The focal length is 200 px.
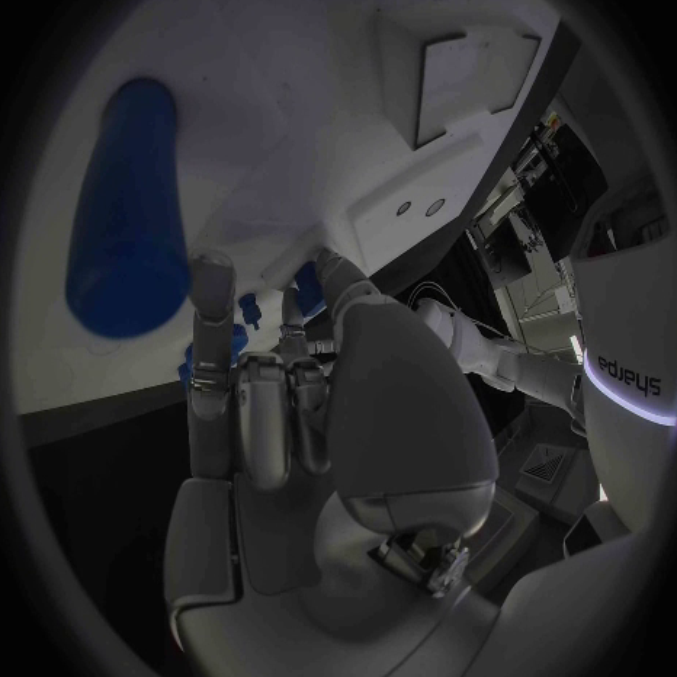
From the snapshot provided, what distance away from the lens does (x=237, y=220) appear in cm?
7.3

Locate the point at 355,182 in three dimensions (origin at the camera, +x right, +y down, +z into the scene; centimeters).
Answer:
(1.0, -6.9, 9.4)

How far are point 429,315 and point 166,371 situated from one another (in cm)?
36.6

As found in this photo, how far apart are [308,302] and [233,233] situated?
0.062 metres

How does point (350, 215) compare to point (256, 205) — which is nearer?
point (256, 205)

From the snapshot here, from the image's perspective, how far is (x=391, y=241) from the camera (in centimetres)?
18.6

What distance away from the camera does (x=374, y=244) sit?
167mm

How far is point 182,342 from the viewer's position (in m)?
0.125

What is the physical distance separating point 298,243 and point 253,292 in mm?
50

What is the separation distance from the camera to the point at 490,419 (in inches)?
44.55

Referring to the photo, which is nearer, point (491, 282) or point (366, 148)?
point (366, 148)

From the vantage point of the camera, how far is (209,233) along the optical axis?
2.66 inches

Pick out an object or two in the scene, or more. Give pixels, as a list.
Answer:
- large blue cylinder [128, 205]

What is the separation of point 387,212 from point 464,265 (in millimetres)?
1513

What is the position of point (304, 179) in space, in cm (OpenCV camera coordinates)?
(-1.5, -5.8, 7.6)

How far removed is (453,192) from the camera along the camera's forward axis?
0.488 feet

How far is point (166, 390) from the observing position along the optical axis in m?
0.181

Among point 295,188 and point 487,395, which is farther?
point 487,395
